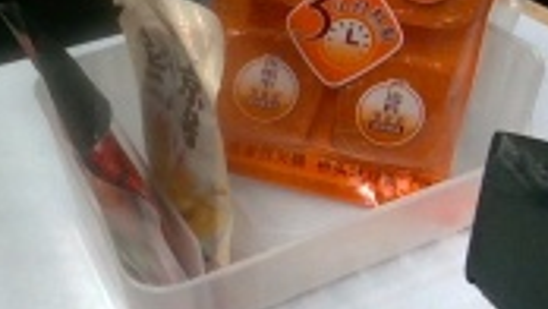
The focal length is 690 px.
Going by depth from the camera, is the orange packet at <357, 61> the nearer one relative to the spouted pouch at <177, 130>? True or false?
False
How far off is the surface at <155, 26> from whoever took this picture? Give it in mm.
~272 mm
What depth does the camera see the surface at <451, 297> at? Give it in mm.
~361 mm
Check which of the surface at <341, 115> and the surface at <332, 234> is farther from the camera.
The surface at <341, 115>
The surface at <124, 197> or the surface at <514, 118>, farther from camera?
The surface at <514, 118>
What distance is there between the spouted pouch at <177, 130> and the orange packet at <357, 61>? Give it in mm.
~131 mm
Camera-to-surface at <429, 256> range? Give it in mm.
~382 mm
